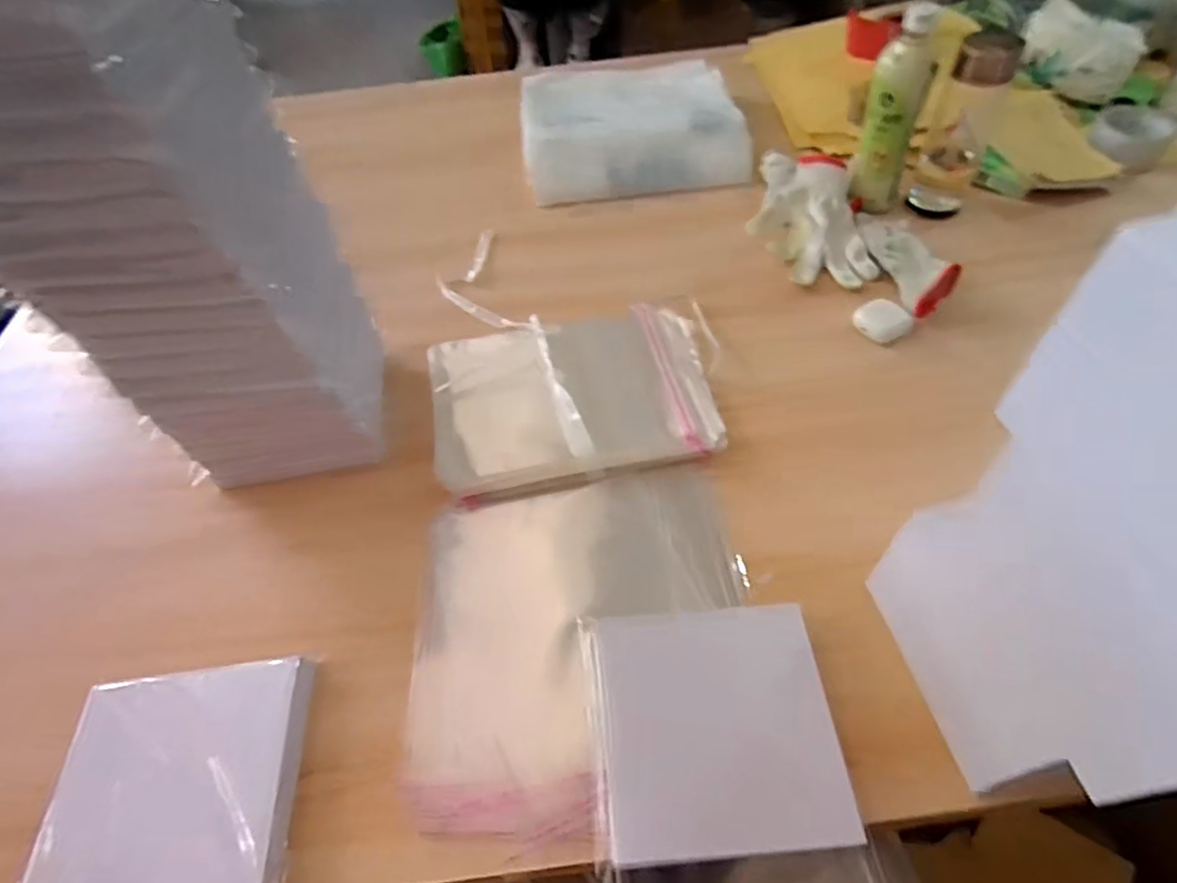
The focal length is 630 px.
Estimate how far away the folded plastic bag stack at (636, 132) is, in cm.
92.0
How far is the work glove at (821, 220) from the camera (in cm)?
76.3
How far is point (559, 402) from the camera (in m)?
0.59
